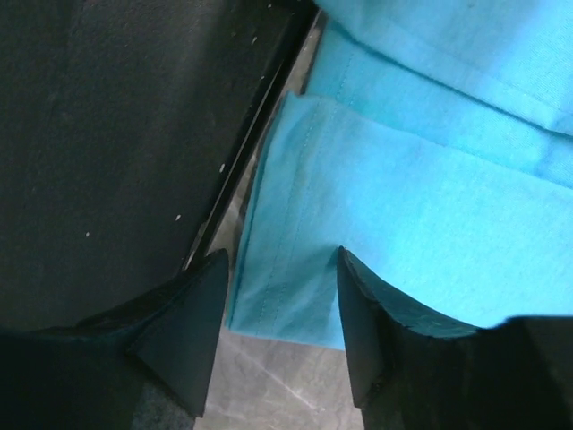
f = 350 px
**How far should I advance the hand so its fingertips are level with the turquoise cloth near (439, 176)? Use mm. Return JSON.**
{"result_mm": 27}

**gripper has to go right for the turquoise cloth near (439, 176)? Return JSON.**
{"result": true}

